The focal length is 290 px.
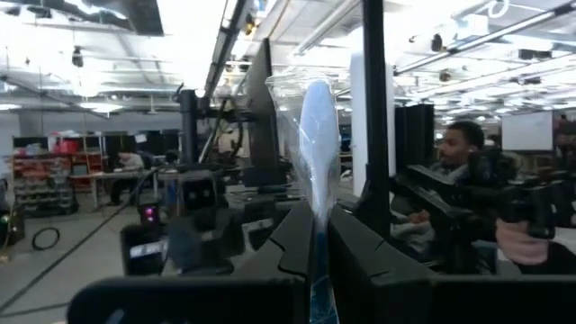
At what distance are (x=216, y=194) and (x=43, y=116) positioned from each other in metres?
5.16

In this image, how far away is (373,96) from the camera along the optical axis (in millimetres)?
591

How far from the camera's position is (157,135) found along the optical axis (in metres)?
4.58

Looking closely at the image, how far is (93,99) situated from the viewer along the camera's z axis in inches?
173.63

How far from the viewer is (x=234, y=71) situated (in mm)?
4201

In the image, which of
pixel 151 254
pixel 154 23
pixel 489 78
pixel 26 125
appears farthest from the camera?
pixel 489 78

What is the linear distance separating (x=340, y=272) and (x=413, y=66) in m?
5.16

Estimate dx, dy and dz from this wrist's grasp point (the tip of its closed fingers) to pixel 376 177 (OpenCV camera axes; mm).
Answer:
(171, 8, 501)

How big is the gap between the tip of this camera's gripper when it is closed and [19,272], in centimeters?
397.6

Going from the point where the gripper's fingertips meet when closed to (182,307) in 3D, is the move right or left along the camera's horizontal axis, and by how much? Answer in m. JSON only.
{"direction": "left", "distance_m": 0.024}

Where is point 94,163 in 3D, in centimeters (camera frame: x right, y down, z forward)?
(-295.0, -2.3, 436.1)

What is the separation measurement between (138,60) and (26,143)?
6.316ft

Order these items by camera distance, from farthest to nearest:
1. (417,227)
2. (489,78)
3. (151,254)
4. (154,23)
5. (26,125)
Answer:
(489,78)
(26,125)
(154,23)
(417,227)
(151,254)

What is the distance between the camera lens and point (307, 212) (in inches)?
3.79

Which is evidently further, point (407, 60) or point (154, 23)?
point (407, 60)

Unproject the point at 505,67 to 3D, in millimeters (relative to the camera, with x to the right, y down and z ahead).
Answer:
(3336, -1504, 4473)

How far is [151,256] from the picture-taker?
1.093 feet

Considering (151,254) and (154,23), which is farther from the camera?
(154,23)

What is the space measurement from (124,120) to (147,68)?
878 mm

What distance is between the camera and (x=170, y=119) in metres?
4.67

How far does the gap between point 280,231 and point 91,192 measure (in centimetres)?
533.0

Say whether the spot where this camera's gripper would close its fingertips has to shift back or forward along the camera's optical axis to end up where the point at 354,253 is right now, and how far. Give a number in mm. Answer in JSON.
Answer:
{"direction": "back", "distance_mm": 41}

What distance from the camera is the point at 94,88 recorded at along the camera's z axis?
171.53 inches

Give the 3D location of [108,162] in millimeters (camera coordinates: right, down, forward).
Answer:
(-2770, -37, 4404)

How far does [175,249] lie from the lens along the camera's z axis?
0.33 metres

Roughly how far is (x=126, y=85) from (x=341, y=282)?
521.0 centimetres
